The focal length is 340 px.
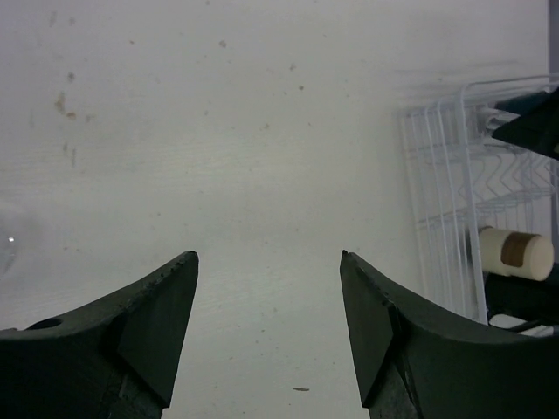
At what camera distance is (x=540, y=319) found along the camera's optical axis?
499mm

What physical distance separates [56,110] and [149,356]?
33.1 cm

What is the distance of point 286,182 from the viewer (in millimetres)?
432

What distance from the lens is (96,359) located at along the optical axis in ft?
0.220

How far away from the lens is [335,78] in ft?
1.487

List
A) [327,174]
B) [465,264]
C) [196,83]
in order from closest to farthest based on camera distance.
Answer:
[196,83]
[327,174]
[465,264]

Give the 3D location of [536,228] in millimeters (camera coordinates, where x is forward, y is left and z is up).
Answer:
(649, -486, -31)

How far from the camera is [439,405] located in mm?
64

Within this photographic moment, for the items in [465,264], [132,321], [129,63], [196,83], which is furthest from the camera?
[465,264]

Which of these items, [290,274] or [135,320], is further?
[290,274]

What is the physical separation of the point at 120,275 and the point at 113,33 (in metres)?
0.251

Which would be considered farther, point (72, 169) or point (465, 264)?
point (465, 264)

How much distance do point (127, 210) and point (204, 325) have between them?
0.518 ft

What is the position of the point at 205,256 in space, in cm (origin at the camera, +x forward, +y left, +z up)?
(39.6, 9.2, -5.1)

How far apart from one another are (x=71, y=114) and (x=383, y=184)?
39.3 centimetres

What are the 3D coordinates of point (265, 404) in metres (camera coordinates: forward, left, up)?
(0.437, 0.026, -0.249)

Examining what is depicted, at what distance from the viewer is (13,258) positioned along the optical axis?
12.67 inches

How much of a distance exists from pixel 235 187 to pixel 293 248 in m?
0.110

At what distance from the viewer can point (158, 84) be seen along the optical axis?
36.5 centimetres

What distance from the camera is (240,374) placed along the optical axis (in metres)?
0.421

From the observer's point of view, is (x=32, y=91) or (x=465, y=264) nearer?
(x=32, y=91)

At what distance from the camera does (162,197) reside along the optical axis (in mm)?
373

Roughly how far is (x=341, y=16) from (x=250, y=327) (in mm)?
424
